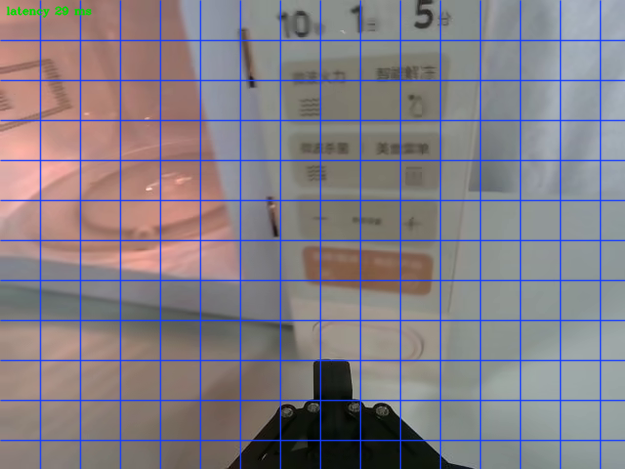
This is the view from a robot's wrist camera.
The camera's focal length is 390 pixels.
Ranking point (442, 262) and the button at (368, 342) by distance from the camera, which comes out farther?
The button at (368, 342)
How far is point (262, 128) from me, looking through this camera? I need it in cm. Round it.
Approx. 15 centimeters
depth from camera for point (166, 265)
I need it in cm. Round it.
Approx. 27 centimeters
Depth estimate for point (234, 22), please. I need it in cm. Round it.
Approx. 14 centimeters
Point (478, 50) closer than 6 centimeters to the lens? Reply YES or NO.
NO
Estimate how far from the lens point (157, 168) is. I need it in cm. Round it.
Approx. 42 centimeters
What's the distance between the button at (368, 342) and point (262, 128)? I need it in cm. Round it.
Approx. 12 centimeters
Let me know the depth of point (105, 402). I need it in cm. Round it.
Approx. 23 centimeters
